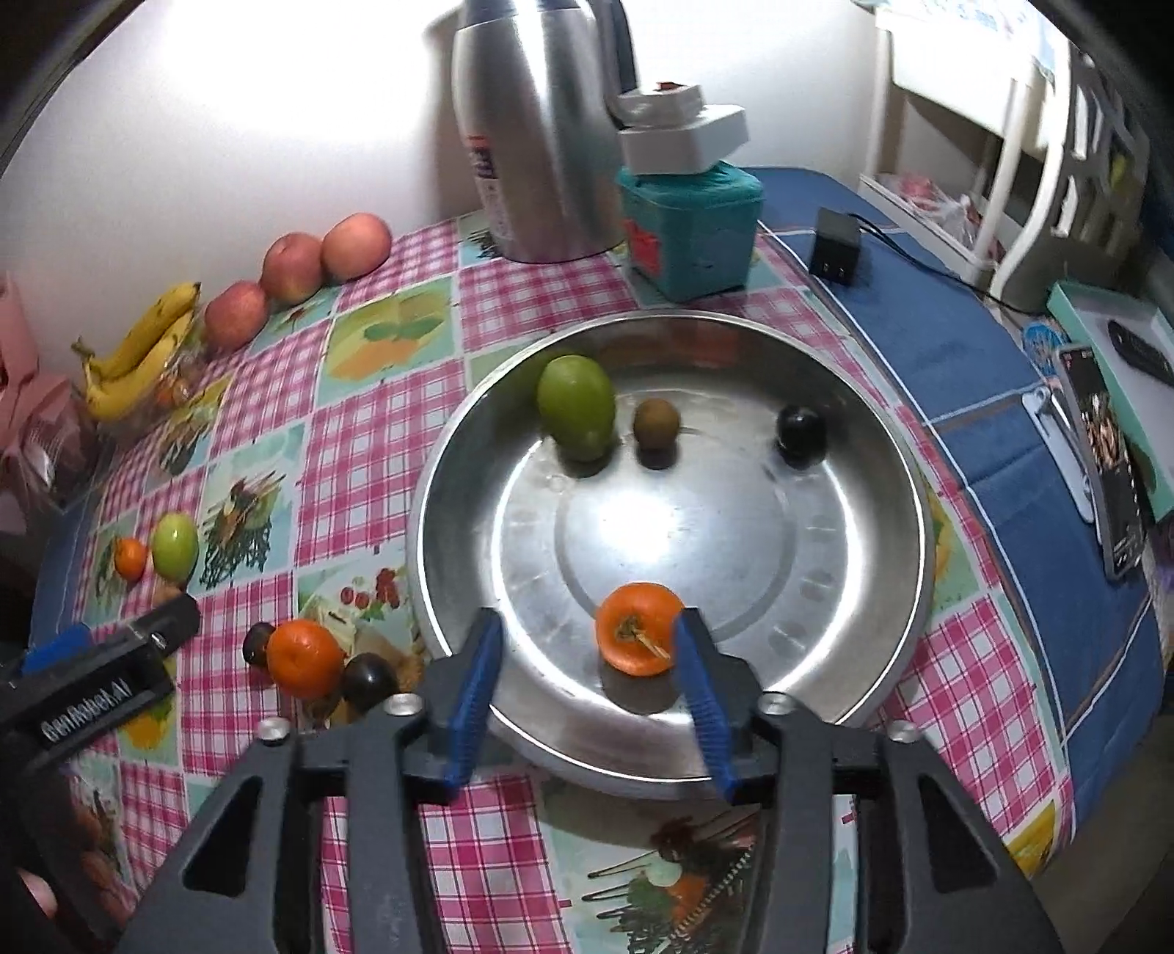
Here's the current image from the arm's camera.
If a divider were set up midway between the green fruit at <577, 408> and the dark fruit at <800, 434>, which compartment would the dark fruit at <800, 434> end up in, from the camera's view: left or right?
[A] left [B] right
B
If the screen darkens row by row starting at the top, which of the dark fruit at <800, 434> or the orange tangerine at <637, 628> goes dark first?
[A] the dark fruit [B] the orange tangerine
A
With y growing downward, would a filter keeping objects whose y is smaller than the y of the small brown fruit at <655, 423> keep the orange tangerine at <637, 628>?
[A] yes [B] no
B
